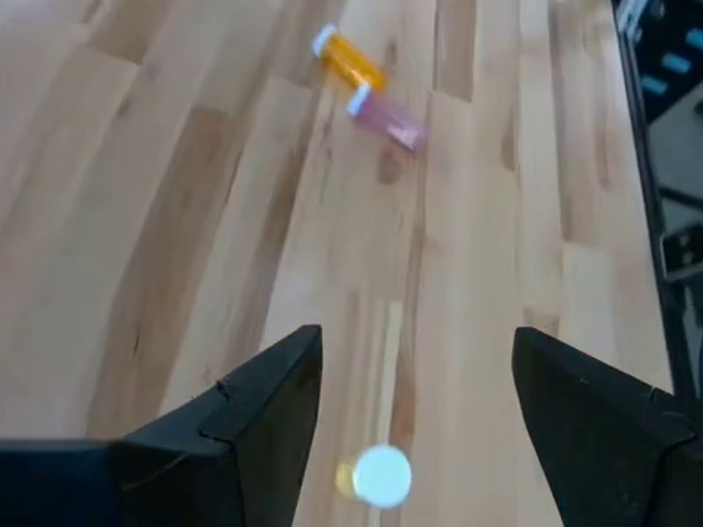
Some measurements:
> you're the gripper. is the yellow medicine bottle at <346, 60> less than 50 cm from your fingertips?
Yes
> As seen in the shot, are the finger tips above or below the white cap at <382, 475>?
Above
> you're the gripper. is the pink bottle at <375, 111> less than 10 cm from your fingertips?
No
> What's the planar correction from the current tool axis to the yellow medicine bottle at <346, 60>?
4.2 cm to the left, then 8.3 cm up
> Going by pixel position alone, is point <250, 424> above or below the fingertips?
Below
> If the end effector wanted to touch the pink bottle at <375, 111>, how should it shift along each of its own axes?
1.8 cm to the left, then 4.3 cm up, then 31.5 cm forward
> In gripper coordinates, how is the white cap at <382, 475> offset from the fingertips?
1.1 cm to the left, then 11.0 cm down, then 7.7 cm forward
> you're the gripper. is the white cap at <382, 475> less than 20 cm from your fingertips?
Yes
